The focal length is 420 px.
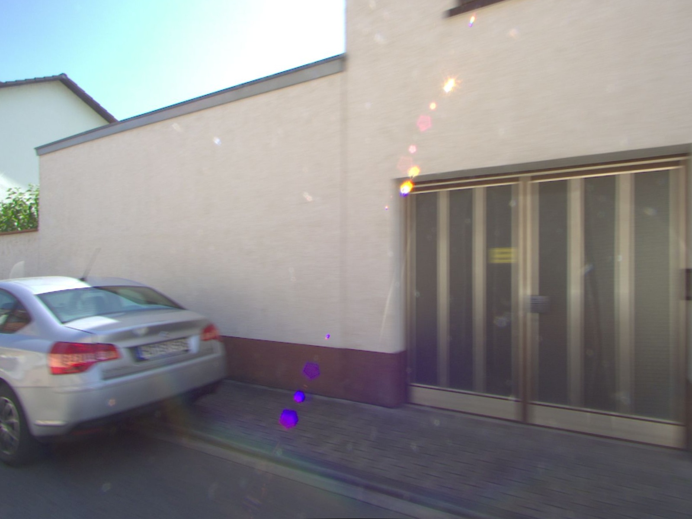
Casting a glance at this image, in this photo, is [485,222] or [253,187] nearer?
[485,222]

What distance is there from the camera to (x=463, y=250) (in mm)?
4517

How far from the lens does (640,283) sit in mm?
3712

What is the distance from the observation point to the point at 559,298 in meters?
4.04

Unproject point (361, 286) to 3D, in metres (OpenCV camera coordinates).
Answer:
(0.18, 0.31, 4.89)

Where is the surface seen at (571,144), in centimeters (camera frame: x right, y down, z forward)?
(203, -100, 381)

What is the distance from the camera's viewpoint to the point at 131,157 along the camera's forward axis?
7268 mm

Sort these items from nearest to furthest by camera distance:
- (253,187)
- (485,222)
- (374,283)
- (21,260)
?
(485,222)
(374,283)
(253,187)
(21,260)

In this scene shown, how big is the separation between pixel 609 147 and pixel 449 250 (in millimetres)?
1719

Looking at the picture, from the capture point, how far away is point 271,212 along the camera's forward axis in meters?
5.61

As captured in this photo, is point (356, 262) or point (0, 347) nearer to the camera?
point (0, 347)

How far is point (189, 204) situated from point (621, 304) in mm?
5661

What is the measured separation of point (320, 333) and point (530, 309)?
2.37 metres

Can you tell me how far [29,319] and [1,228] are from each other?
8525 mm

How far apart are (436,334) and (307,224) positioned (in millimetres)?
2018

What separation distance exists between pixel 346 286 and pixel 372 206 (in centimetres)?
95

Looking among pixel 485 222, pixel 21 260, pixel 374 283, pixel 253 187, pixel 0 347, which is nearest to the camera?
pixel 0 347

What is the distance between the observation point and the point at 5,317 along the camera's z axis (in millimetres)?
3774

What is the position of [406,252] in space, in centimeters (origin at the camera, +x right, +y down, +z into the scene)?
(69, -7, 487)

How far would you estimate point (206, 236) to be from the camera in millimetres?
6258

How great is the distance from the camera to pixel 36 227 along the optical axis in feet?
29.2

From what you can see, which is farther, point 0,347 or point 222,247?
point 222,247

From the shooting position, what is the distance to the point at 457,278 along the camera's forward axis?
455 centimetres
